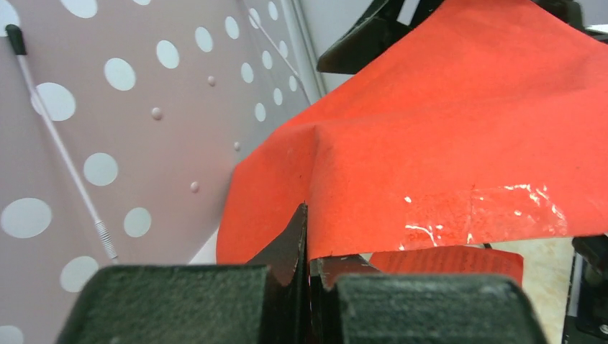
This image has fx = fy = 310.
Input: Where along the depth axis is the spot at pixel (205, 96), counting from the camera?
(a) 51.8 centimetres (b) 25.9 centimetres (c) 103.3 centimetres (d) 206.4 centimetres
Output: (b) 25.9 centimetres
Input: Where along the depth axis is the spot at pixel (595, 153), counting from the camera?
(a) 6.4 centimetres (b) 9.5 centimetres (c) 4.3 centimetres
Output: (b) 9.5 centimetres
Input: Where along the depth axis is the spot at pixel (587, 203), counting from the camera?
(a) 25.9 centimetres (b) 8.6 centimetres (c) 14.9 centimetres
Output: (b) 8.6 centimetres
Input: Where along the depth axis is the spot at pixel (140, 22), counting from the camera?
(a) 20.6 centimetres (b) 30.6 centimetres
Output: (a) 20.6 centimetres
Input: Where along the depth axis is the spot at pixel (224, 75), counting from the camera?
(a) 18.7 centimetres (b) 27.9 centimetres (c) 12.5 centimetres
Output: (b) 27.9 centimetres
Input: Where along the depth axis is the spot at pixel (111, 82), counting from the camera?
(a) 38.1 centimetres (b) 9.4 centimetres (c) 18.9 centimetres (d) 4.7 centimetres
Output: (c) 18.9 centimetres
Input: Estimate the camera's range to the spot at pixel (161, 162).
(a) 22.3 centimetres (b) 32.4 centimetres
Output: (a) 22.3 centimetres
